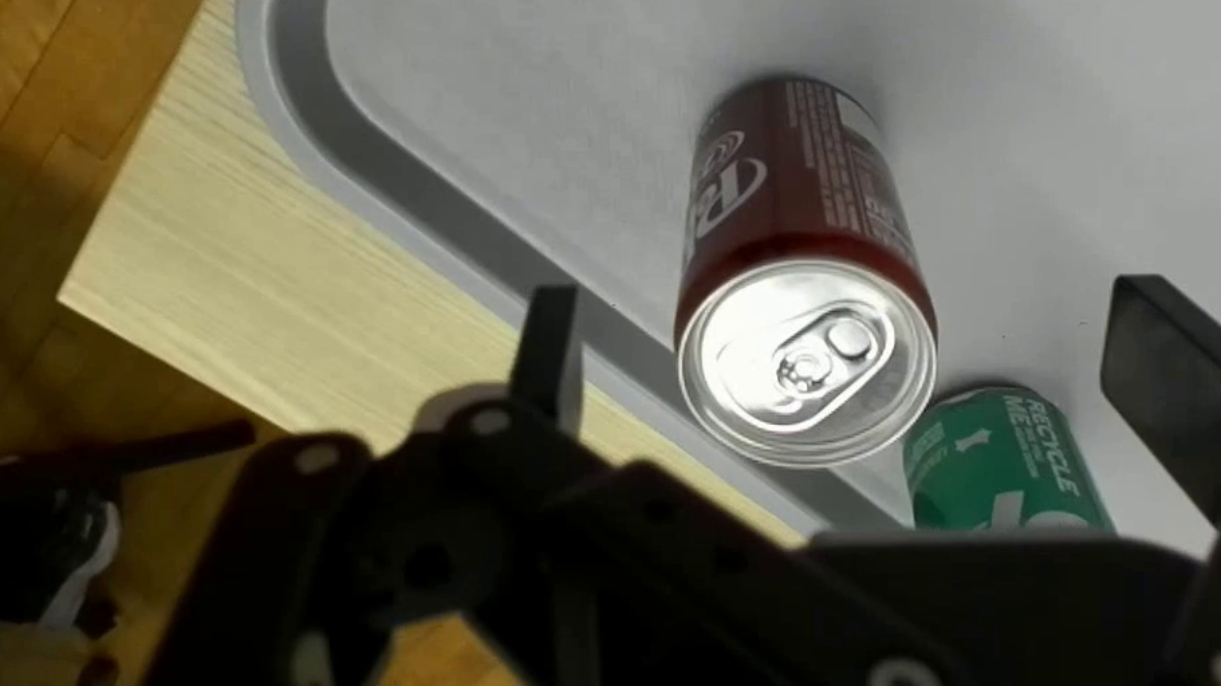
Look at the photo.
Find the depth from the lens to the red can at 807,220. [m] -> I'd estimate 0.206m.
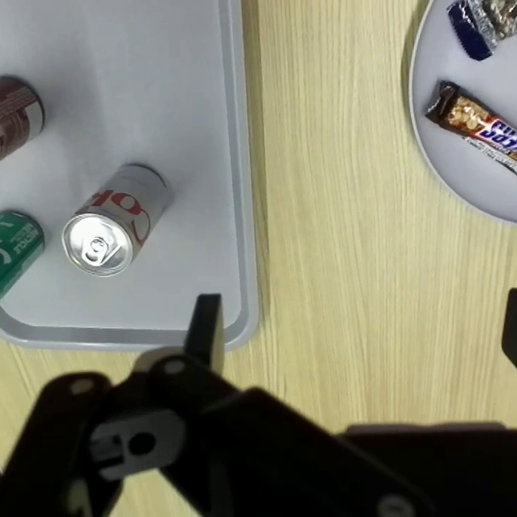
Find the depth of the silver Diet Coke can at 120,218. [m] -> I'd estimate 0.391m.
